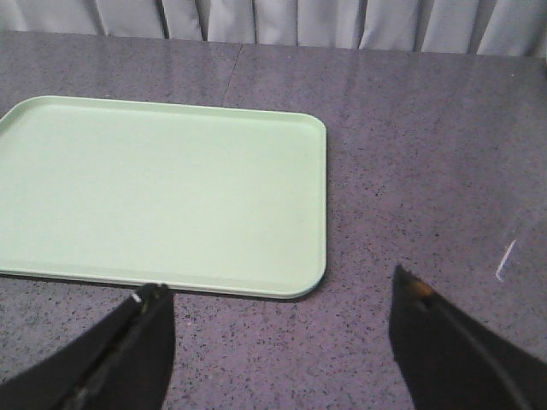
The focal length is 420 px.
Relative to my fingers, the tray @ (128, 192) is on my left.
Measured from the camera, the tray is 41.4 cm away.
